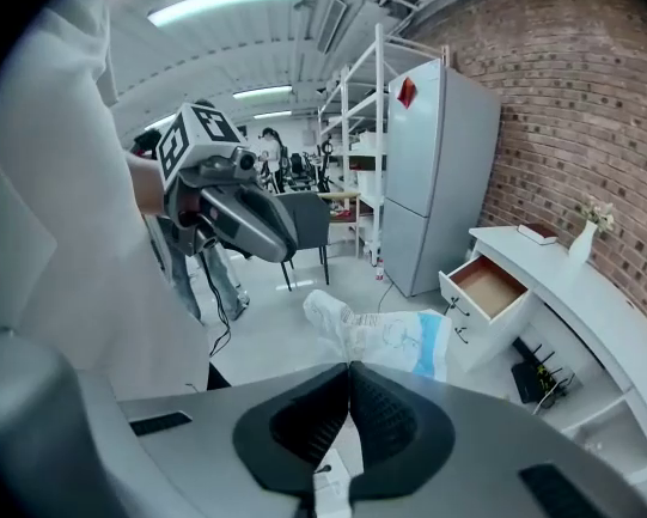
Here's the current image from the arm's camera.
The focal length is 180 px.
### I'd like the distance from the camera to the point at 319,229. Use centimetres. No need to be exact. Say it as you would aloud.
one hundred thirty-two centimetres

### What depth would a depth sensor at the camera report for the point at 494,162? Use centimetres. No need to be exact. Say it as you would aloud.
ninety-four centimetres

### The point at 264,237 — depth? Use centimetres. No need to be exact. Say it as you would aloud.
fifteen centimetres

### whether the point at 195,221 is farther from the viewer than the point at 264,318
nope

